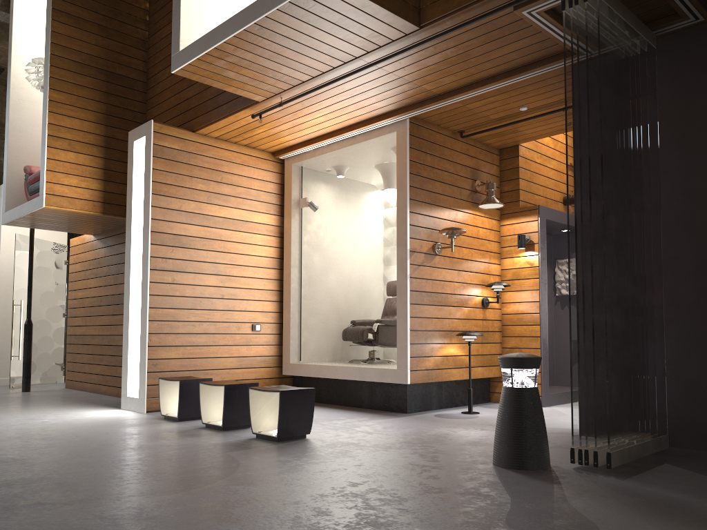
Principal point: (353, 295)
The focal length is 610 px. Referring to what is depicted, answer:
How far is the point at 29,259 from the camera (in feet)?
28.6

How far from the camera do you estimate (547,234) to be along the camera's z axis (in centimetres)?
820

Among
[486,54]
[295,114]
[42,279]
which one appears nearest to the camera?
[486,54]

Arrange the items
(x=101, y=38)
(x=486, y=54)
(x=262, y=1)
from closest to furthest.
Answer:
(x=262, y=1) → (x=486, y=54) → (x=101, y=38)

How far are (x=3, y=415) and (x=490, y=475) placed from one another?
4.97 m

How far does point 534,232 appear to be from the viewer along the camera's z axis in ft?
23.3

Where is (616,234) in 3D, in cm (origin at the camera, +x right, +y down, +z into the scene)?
(164, -38, 381)

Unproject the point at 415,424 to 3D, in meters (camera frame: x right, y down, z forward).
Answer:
(0.56, 1.17, 5.57)

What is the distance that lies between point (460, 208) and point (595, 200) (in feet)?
10.1

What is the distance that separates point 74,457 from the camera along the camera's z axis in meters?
4.02

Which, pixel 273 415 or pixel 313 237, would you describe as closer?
pixel 273 415

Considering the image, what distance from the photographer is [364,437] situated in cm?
484

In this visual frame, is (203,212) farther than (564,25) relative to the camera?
Yes

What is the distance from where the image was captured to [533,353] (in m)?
7.00

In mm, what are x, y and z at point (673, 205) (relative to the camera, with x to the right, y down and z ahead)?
(2364, -667, 4516)

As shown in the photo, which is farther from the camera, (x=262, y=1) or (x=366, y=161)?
(x=366, y=161)

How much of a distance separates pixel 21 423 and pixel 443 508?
438cm

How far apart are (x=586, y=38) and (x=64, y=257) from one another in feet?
29.8

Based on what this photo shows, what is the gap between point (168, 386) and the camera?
5974 millimetres

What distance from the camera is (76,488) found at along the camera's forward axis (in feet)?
10.5

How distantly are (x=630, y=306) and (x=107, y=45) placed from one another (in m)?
6.64

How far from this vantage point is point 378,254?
8.59m

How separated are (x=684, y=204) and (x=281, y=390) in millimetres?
3261
